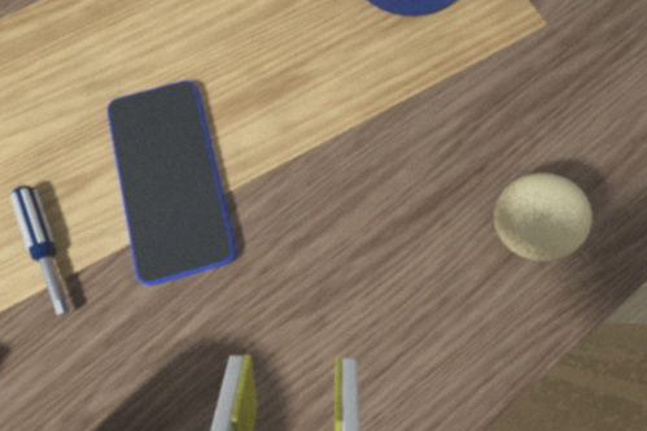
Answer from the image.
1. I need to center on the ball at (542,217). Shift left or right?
It's right for the ball at (542,217).
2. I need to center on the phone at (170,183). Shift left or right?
It's left for the phone at (170,183).
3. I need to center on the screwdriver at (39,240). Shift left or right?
It's left for the screwdriver at (39,240).
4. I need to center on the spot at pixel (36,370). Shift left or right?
It's left for the spot at pixel (36,370).
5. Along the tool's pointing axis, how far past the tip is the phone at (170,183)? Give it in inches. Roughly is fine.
Still 8 inches.
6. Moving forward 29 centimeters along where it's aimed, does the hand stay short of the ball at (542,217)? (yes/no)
no
